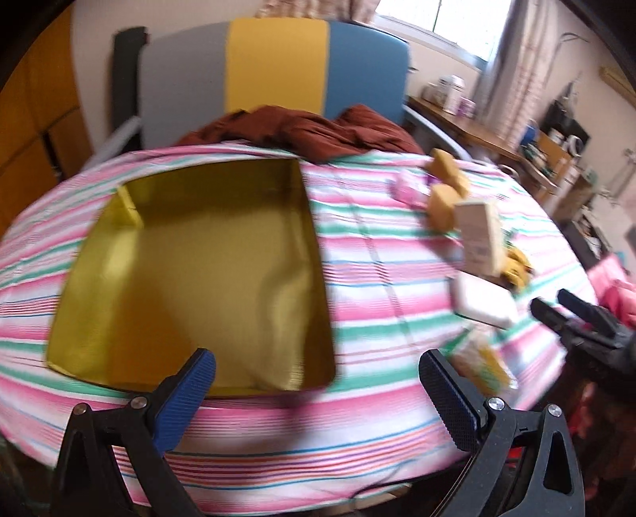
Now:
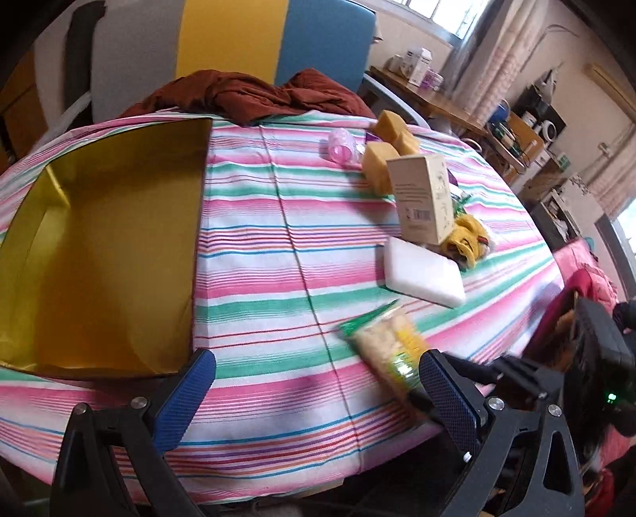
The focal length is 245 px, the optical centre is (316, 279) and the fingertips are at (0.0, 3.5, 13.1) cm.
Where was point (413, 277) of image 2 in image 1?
[479, 305]
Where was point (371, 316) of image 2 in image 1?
[458, 338]
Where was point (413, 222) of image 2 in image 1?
[475, 257]
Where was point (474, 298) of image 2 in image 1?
[523, 320]
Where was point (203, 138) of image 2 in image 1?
[293, 177]
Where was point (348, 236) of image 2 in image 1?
[424, 270]
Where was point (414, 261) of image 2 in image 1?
[479, 292]
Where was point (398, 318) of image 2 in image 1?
[479, 339]
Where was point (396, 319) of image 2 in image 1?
[478, 340]
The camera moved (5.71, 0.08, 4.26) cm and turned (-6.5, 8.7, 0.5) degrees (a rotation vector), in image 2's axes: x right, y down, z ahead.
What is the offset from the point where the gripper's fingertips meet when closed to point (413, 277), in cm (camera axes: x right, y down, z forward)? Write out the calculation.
Match in image 1: (479, 305)
Lens distortion: too large to triangulate
Estimated depth ≈ 22.3 cm
Right of the camera ≈ 9.4 cm
Down from the camera ≈ -0.1 cm
From the fingertips = (right, down, depth) - fingertips = (9.4, -0.1, 22.3) - (0.0, 3.5, 13.1) = (9.4, -3.6, 9.2) cm
Is that point where the fingertips would close? no
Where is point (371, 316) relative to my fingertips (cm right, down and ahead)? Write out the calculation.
Match in image 1: (458, 338)
Lens distortion: too large to triangulate
Estimated depth ≈ 19.4 cm
Right of the camera ≈ 4.4 cm
Down from the camera ≈ 3.1 cm
From the fingertips = (right, down, depth) - fingertips = (4.4, 3.1, 19.4) - (0.0, 3.5, 13.1) = (4.4, -0.4, 6.3) cm
Is that point where the fingertips would close? no
